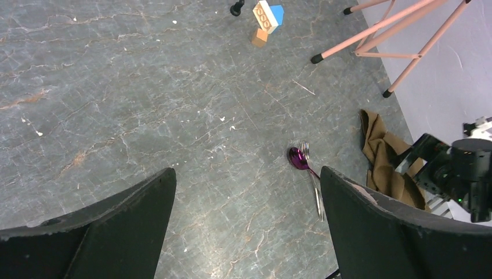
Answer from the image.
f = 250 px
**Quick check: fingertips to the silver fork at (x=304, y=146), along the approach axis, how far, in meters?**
Approx. 0.251 m

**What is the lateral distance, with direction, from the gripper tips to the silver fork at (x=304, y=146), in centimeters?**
12.1 cm right

